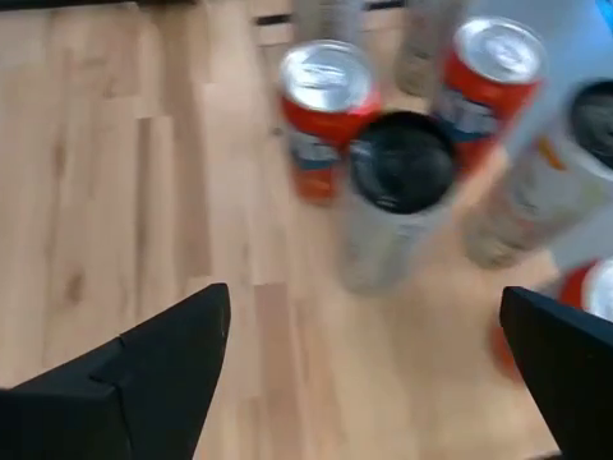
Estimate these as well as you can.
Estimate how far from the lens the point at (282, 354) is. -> About 44.7 centimeters from the camera.
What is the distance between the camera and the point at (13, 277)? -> Roughly 48.7 centimeters from the viewpoint.
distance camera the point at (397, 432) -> It's about 28.1 centimeters away.
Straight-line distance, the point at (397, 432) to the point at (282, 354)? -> Around 18.7 centimeters, point to point.
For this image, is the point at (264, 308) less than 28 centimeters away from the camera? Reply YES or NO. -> NO
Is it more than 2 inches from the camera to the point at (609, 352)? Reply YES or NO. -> YES
